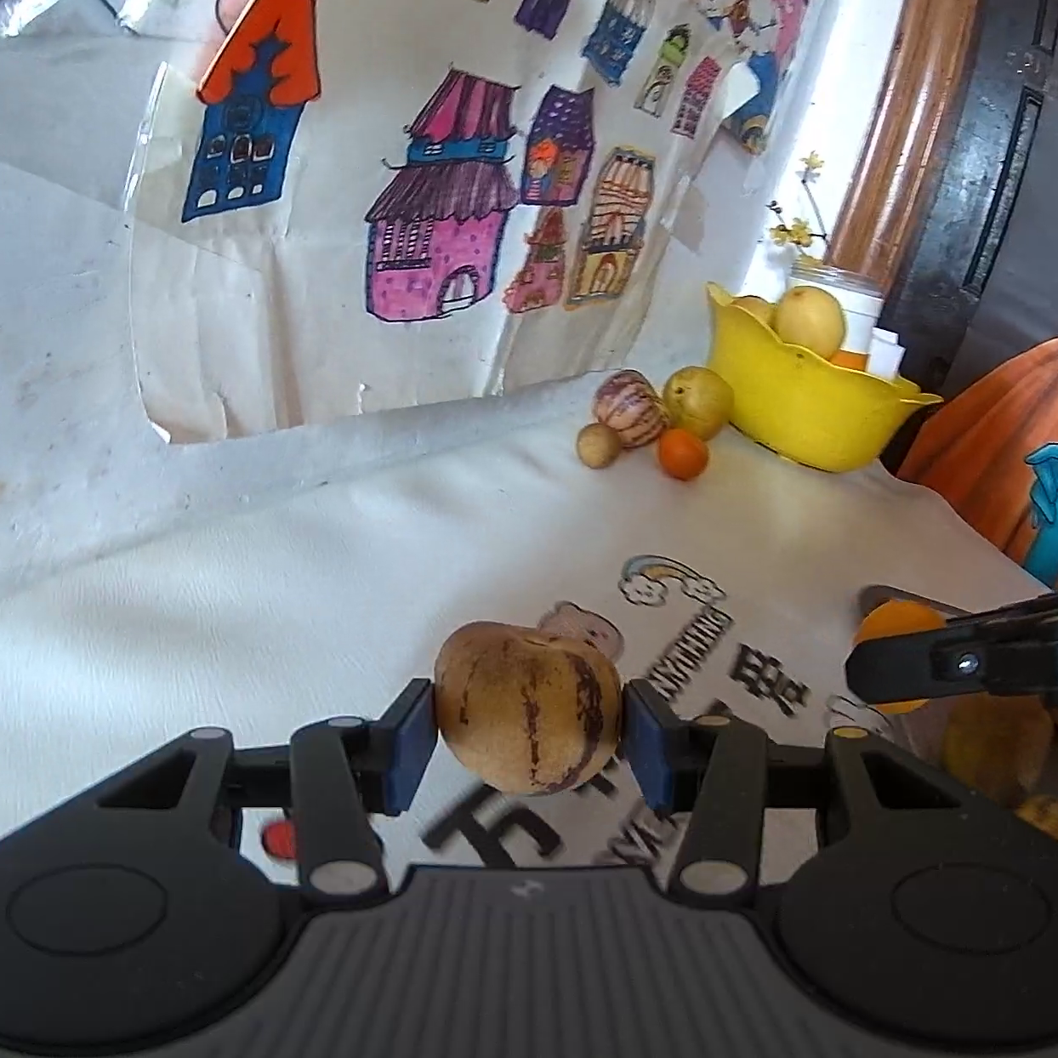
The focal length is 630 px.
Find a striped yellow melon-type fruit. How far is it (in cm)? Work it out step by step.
Pixel: (529, 702)
Endpoints: (527, 628), (527, 793)
Size in the image = 793 − 628 = 165 px
Physical size ≈ 3.8 cm
Depth = focal length × physical size ÷ size in the image = 630 × 3.8 ÷ 165 = 14.5 cm
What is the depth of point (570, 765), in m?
0.13
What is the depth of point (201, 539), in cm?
21.5
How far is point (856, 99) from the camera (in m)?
0.45
